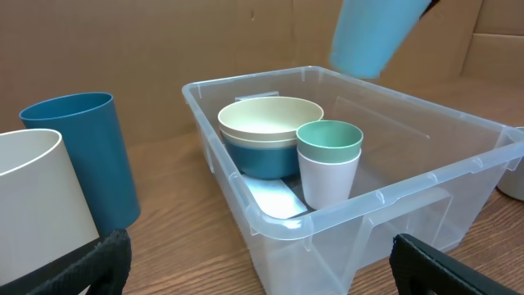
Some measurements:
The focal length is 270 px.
Suppose the white cup were carried across to the other side of the gripper. Would the gripper then be to the right of it, as the camera sees it?
yes
Is nudging the white cup to the right in the camera frame the way to close the gap between it and the gripper?
no
